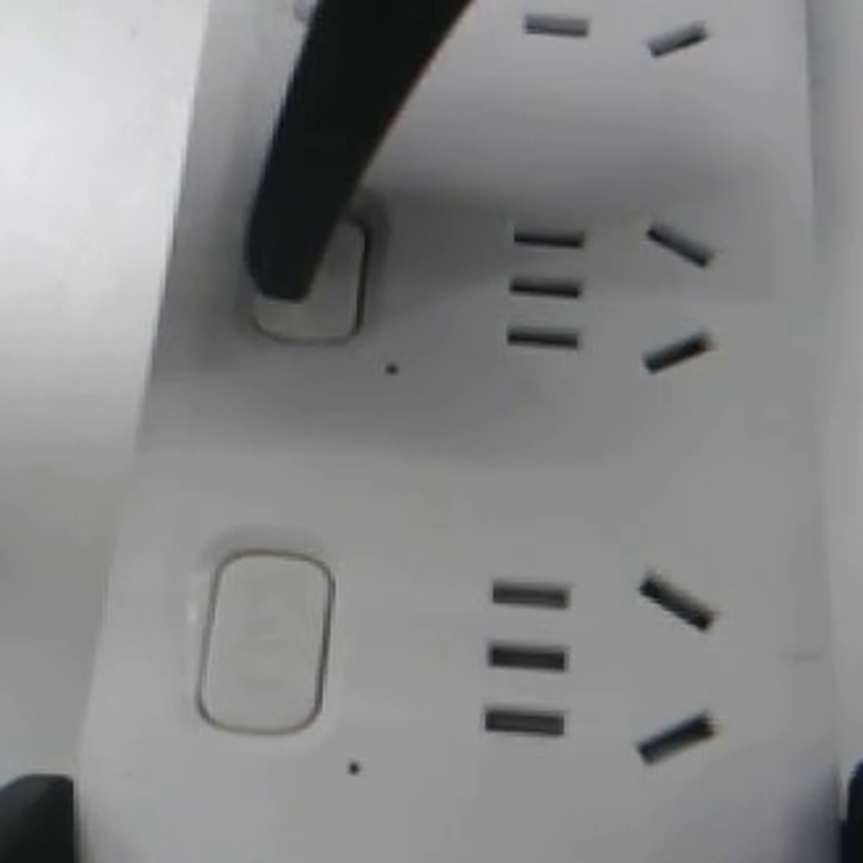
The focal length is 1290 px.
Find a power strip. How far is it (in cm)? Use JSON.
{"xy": [460, 733], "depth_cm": 10.6}
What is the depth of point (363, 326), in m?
0.120
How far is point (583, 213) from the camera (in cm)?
12.6
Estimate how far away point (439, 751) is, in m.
0.106
